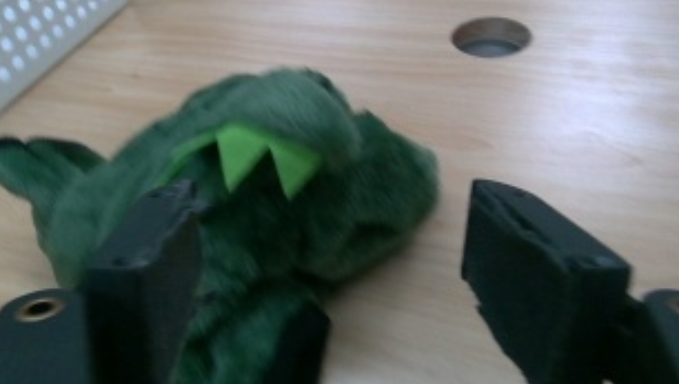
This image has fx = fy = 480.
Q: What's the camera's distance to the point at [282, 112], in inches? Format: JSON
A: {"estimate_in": 5.9}
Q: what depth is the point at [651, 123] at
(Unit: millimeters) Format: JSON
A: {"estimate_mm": 257}
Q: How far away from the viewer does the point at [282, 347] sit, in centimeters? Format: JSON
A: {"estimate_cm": 16.2}
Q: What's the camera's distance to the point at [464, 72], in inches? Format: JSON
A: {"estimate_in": 11.9}
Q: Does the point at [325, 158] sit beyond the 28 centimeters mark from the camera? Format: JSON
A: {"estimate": false}
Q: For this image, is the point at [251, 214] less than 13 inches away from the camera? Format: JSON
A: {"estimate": true}
